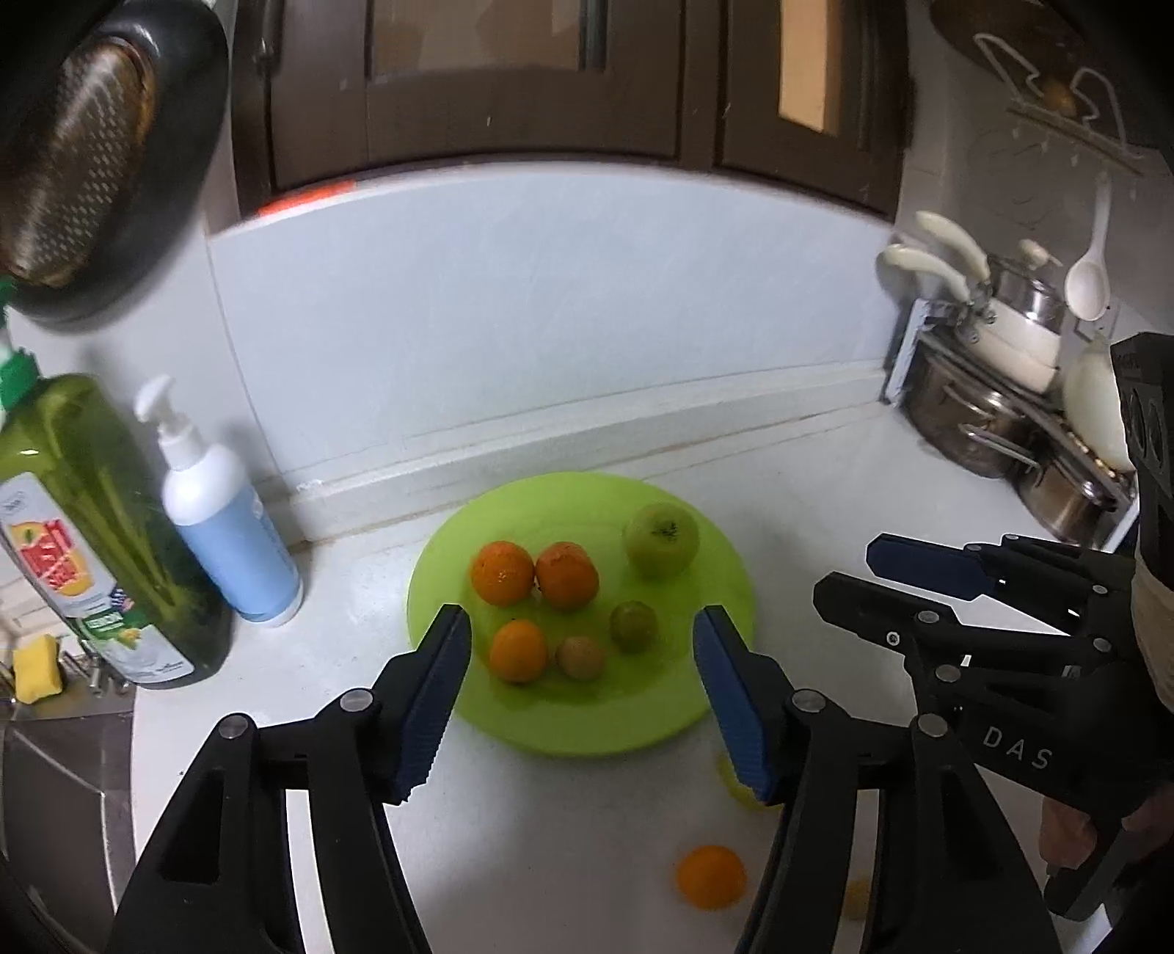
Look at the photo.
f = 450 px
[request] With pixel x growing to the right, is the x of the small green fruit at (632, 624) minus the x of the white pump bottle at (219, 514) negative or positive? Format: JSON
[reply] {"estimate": "positive"}
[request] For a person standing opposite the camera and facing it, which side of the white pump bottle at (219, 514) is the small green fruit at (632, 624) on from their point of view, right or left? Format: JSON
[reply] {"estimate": "left"}
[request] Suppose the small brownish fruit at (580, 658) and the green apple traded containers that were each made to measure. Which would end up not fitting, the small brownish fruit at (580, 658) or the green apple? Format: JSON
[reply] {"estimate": "the green apple"}
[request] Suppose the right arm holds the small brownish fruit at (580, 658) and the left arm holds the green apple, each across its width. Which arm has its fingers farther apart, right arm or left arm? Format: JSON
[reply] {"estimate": "left arm"}
